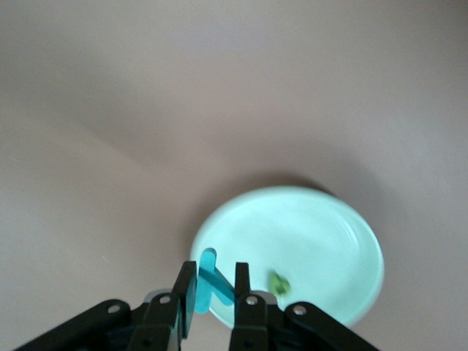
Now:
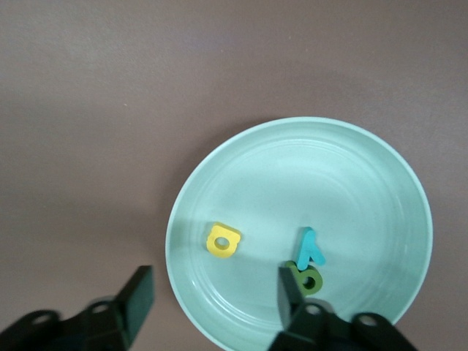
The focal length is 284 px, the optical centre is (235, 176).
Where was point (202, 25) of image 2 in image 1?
[290, 100]
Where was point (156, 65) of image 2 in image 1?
[244, 114]
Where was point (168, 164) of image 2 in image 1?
[222, 182]
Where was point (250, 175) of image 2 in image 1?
[276, 214]
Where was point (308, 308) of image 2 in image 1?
on the gripper
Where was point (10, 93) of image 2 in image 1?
[129, 90]
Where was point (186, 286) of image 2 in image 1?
hidden
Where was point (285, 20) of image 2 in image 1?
[350, 121]
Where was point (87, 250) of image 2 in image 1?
[141, 214]
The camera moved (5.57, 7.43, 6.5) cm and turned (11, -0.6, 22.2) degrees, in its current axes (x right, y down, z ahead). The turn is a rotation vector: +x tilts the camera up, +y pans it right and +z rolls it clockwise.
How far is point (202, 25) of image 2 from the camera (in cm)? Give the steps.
In image 1: (290, 100)
Lens distortion: small
With the camera's turn undone = (290, 100) rotated by (-11, 0.6, -22.2) degrees = (269, 140)
Parallax in y = 140 - 25 = 115 px
Pixels from centre = 140 - 176 = -36 px
Depth = (focal length · move down - pixels from centre · move ahead) / parallax = (284 · 7.43 - (-36) · 6.5) / 115 = (2110.12 - (-234)) / 115 = 2344.12 / 115 = 20.4 cm
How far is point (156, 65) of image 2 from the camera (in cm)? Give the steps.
In image 1: (244, 114)
Lens distortion: small
With the camera's turn undone = (244, 114) rotated by (-11, 0.6, -22.2) degrees = (233, 169)
Parallax in y = 169 - 65 = 104 px
Pixels from centre = 169 - 176 = -7 px
Depth = (focal length · move down - pixels from centre · move ahead) / parallax = (284 · 7.43 - (-7) · 6.5) / 104 = (2110.12 - (-45.5)) / 104 = 2155.62 / 104 = 20.7 cm
